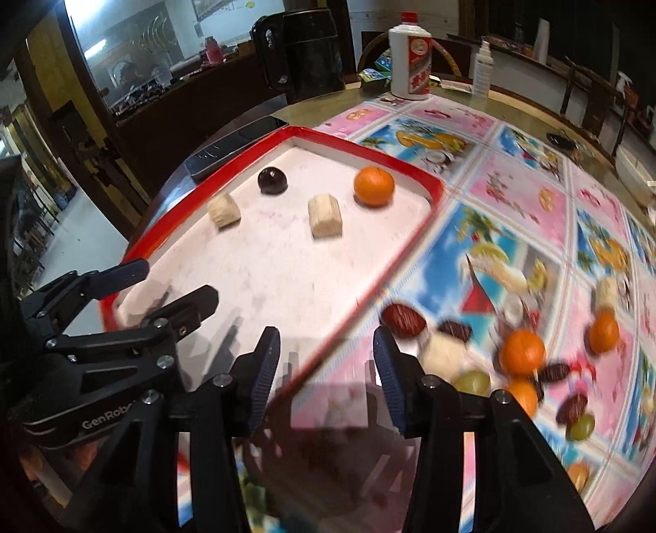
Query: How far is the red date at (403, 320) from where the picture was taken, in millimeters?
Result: 151
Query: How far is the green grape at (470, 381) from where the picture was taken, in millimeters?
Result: 121
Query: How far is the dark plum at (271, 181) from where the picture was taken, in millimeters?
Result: 231
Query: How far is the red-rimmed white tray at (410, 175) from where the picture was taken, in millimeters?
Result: 214
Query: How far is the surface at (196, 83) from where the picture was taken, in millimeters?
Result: 806
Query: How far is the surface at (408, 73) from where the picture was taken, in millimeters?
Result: 327
